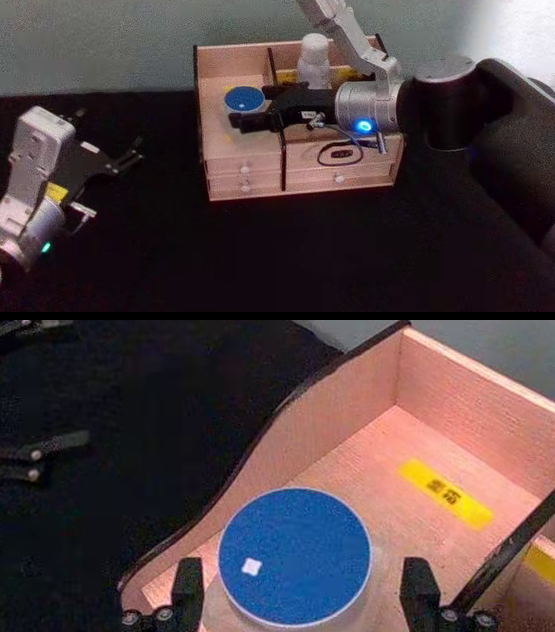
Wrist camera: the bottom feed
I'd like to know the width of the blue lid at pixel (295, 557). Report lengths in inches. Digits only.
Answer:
2.0
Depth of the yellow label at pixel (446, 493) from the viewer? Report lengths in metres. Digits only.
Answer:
0.246
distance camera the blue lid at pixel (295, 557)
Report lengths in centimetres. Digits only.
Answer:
16.7
